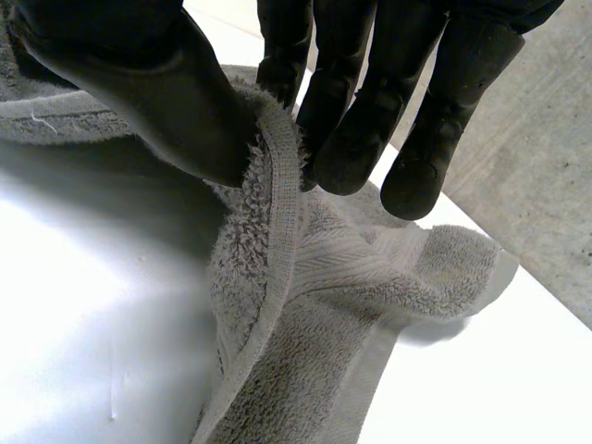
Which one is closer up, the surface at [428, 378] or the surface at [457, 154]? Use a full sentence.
Of the two, the surface at [428, 378] and the surface at [457, 154], the one nearest the camera is the surface at [428, 378].
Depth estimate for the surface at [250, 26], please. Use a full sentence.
Seen from the camera, the surface at [250, 26] lies at a depth of 83 centimetres.
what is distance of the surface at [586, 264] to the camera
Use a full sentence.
In camera coordinates, the surface at [586, 264] has a depth of 52 centimetres.
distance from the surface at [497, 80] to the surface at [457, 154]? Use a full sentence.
The real-world distance between the surface at [497, 80] and the surface at [457, 154] is approximately 13 centimetres.
